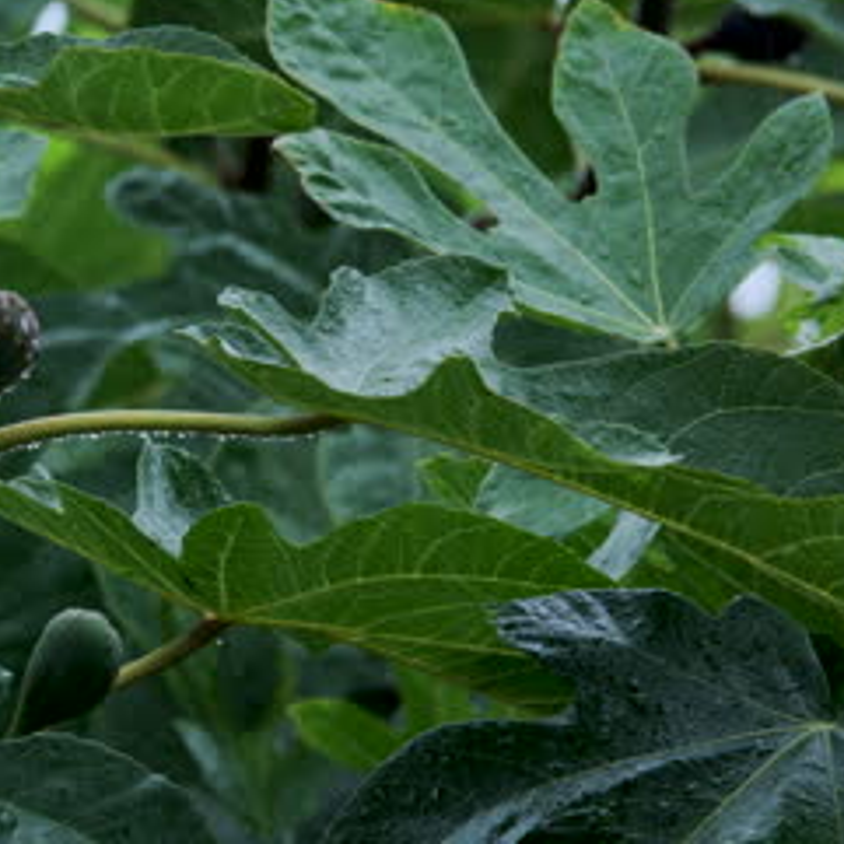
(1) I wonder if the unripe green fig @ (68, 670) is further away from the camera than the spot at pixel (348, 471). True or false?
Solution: False.
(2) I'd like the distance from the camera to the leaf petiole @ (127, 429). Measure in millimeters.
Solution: The leaf petiole @ (127, 429) sits about 1022 mm away.
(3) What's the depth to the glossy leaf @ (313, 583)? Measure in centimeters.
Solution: Roughly 100.1 cm from the viewpoint.
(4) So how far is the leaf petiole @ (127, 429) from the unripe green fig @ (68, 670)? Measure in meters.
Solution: Around 0.066 m.
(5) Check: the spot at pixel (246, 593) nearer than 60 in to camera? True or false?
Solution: True.
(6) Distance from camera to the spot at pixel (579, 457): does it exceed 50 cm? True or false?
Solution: True.
